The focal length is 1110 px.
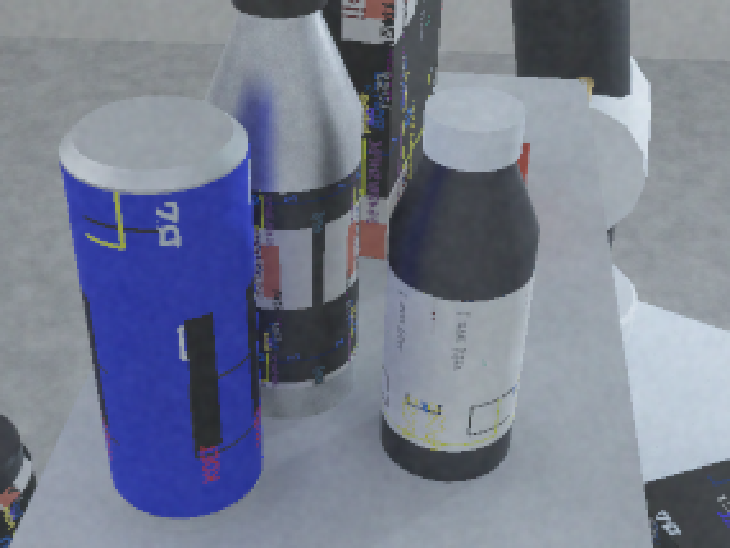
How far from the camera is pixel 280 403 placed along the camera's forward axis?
16.11 inches

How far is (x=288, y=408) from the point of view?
41.1 cm

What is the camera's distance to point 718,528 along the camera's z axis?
65.1 cm

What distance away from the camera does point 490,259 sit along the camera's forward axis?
337 mm

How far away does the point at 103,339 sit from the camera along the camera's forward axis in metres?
0.330

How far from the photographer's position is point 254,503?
37.8 centimetres

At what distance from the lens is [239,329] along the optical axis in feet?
1.100

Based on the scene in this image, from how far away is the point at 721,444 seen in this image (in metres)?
0.817
